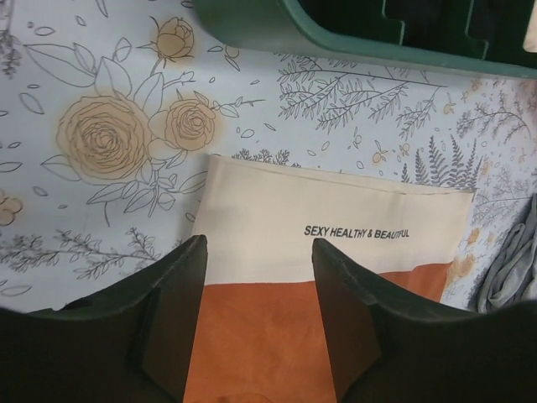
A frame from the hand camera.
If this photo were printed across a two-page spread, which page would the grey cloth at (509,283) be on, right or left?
Right.
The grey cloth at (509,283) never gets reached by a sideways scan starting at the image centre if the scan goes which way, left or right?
Left.
